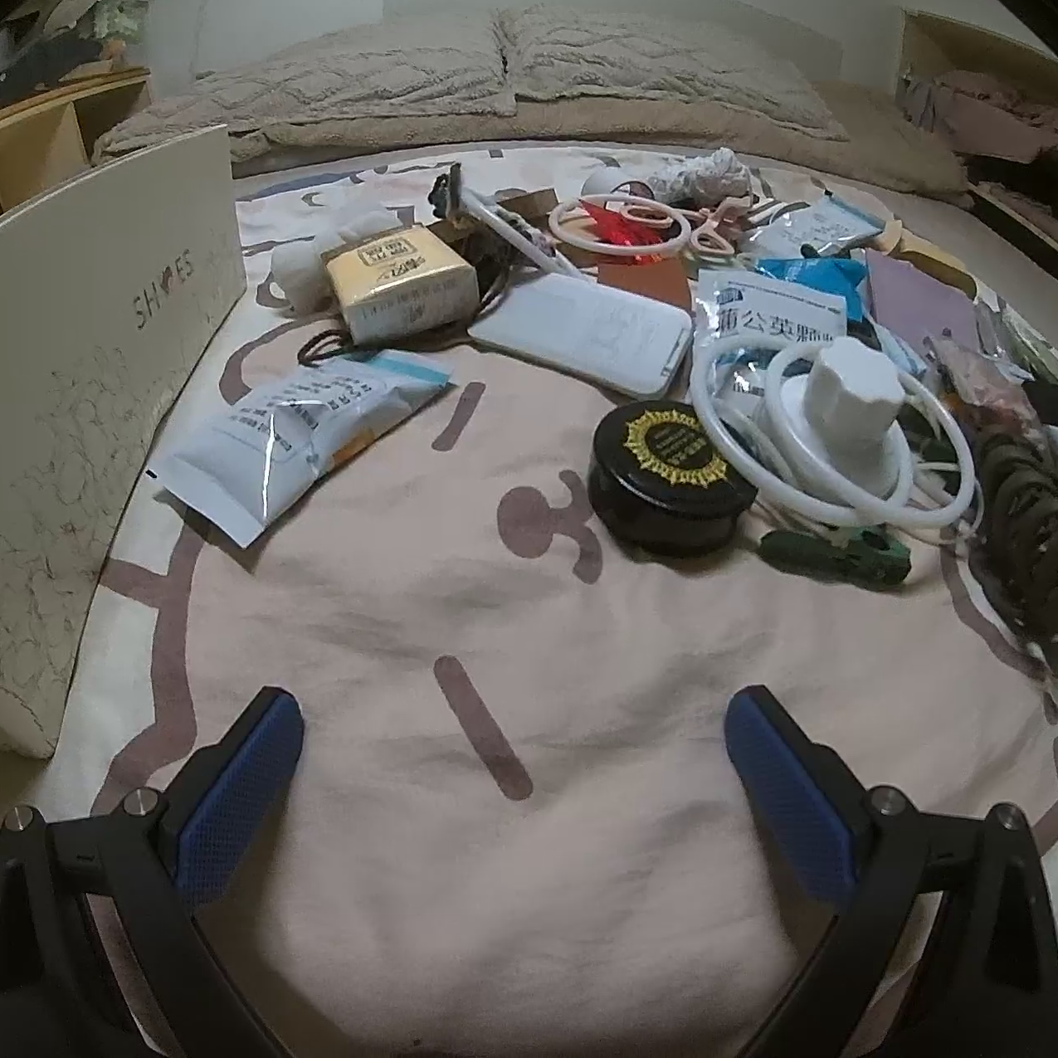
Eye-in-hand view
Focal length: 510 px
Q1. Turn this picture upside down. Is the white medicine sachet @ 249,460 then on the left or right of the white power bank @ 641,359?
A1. right

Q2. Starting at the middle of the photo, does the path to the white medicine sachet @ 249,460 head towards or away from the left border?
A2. towards

